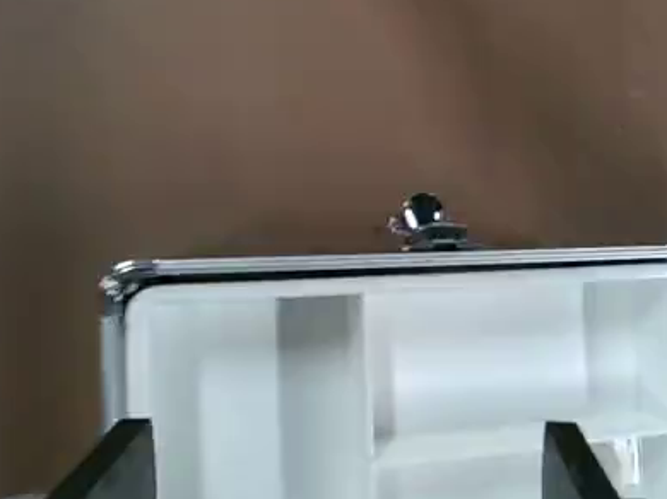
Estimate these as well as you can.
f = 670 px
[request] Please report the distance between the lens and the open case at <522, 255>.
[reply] approximately 0.262 m
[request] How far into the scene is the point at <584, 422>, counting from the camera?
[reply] approximately 0.297 m
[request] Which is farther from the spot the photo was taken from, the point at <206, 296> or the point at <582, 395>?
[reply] the point at <582, 395>
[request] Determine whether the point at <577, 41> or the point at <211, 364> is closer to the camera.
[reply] the point at <211, 364>
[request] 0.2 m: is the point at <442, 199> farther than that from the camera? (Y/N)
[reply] Y
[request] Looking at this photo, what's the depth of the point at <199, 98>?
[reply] approximately 0.362 m
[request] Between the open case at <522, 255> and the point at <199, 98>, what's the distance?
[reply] approximately 0.197 m
